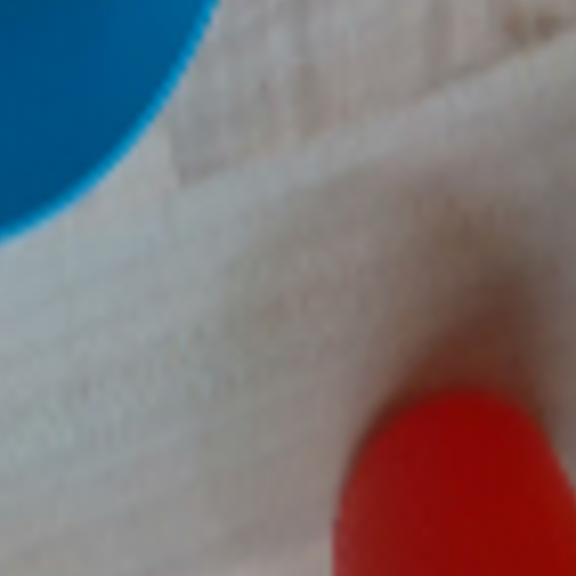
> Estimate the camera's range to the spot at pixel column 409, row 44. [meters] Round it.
About 0.18 m.
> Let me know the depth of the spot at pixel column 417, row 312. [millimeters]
It's 198 mm away.
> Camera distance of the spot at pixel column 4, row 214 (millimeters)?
Somewhere near 145 mm.
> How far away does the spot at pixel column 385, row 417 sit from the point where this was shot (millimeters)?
Close to 205 mm.
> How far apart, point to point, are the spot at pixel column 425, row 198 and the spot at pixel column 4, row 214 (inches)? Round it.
The distance is about 3 in.
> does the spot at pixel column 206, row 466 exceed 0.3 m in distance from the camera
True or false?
false
